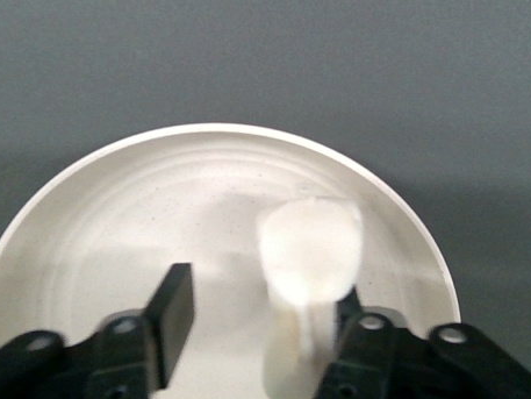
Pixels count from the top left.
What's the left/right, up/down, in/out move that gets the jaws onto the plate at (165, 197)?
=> 4.4 cm left, 3.2 cm up, 3.7 cm forward
